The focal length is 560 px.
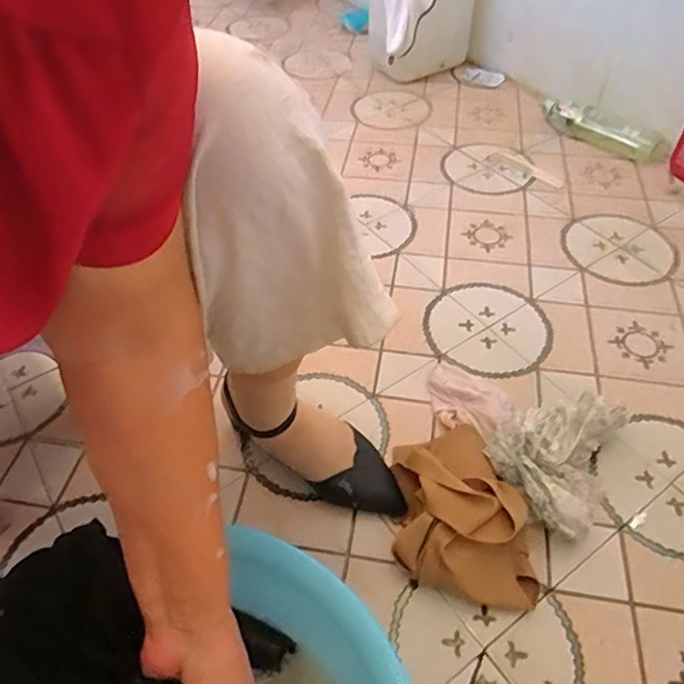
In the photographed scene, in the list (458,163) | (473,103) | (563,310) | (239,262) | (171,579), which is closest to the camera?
(239,262)

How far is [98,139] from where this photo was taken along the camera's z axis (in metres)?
0.198

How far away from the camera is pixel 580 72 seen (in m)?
1.235

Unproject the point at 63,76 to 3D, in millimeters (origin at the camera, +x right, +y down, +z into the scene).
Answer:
(-89, -85, 179)

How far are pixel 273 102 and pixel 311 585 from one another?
0.372 m

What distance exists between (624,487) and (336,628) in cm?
37.7

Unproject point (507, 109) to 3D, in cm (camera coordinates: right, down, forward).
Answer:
(34.8, -49.0, 118.5)

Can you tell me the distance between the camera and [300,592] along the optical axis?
473mm

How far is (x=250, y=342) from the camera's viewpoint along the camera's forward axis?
0.415 meters

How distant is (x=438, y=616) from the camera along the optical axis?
559 millimetres

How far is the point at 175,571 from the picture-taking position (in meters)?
0.371

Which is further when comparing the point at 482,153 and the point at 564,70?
the point at 564,70

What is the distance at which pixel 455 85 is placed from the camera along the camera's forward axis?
128.0cm

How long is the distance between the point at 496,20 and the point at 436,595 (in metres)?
1.319

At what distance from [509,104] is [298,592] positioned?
108.9 cm

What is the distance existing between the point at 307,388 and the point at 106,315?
44.9 cm

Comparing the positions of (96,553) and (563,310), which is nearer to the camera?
(96,553)

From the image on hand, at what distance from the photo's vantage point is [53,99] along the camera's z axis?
0.596 ft

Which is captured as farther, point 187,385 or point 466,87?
point 466,87

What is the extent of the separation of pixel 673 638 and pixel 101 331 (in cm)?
57.9

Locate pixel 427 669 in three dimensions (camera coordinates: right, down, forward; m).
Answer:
(0.081, 0.309, 0.532)

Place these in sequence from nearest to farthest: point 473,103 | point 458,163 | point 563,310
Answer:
point 563,310 → point 458,163 → point 473,103

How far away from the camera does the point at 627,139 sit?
1.046 metres
